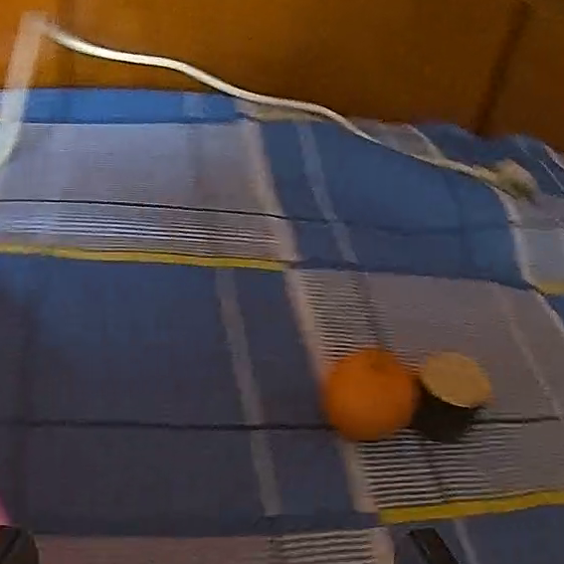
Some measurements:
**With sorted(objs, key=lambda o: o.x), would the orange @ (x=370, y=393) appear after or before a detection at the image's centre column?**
after

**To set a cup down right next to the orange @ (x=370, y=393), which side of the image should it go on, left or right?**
right

